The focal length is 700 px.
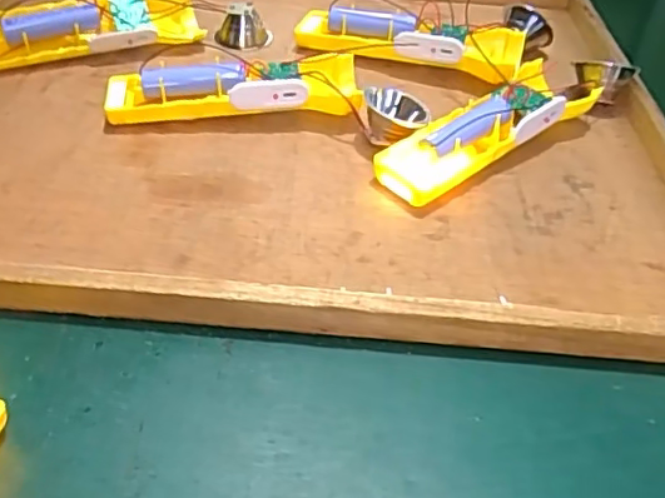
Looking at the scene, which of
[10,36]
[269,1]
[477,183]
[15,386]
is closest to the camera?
[15,386]

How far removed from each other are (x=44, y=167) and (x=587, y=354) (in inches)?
12.27

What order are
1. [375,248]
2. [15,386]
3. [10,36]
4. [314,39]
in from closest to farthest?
[15,386] < [375,248] < [10,36] < [314,39]

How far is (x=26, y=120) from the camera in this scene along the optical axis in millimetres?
439

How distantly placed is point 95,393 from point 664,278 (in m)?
0.288

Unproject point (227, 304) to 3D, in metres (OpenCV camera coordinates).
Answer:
(-0.049, 0.026, 0.322)

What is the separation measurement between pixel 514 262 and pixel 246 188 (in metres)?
0.153

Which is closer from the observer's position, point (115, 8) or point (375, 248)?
point (375, 248)

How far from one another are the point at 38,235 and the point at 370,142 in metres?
0.206

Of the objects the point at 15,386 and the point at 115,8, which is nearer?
the point at 15,386

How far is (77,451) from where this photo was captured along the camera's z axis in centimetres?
28.1

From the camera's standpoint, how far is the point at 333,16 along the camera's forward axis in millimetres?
518

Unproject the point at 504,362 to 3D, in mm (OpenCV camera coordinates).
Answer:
(79, 52, 332)

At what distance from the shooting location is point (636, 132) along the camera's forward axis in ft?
1.557

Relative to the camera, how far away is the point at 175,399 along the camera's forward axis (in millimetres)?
303

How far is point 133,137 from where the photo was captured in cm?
43.0

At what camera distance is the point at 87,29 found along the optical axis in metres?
0.483

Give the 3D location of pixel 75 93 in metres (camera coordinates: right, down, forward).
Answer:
(-0.174, -0.106, 0.464)

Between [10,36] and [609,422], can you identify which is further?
[10,36]

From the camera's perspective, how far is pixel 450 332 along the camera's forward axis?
0.329 metres

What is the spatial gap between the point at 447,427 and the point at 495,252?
0.112 metres

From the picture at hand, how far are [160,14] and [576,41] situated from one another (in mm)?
341

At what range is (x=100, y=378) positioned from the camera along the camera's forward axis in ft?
1.004
